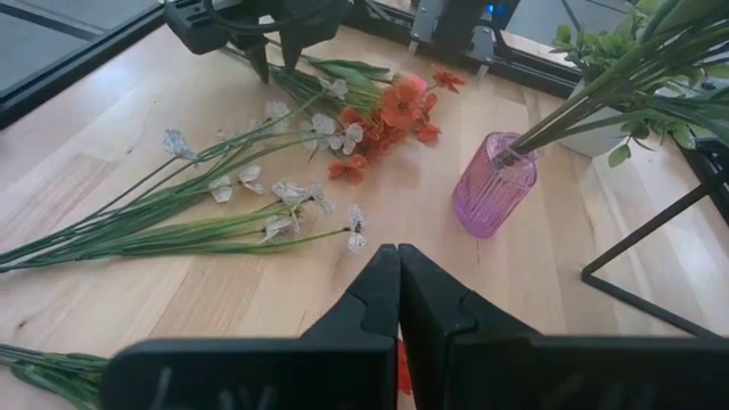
### Can I get the width of the pink vase (inches)? Digits only.
1.9

### Is it the bloom @ [347, 171] or the pink vase that's closer to the camera?
pink vase

